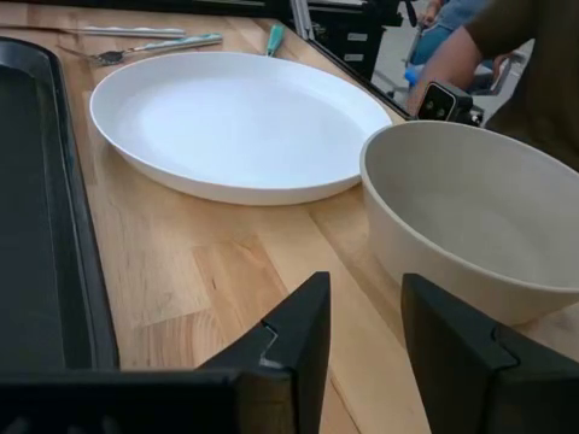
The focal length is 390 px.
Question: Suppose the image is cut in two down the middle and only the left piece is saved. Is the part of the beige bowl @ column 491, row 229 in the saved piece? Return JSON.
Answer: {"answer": "no"}

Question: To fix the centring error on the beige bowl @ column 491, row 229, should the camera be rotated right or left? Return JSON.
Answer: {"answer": "right"}

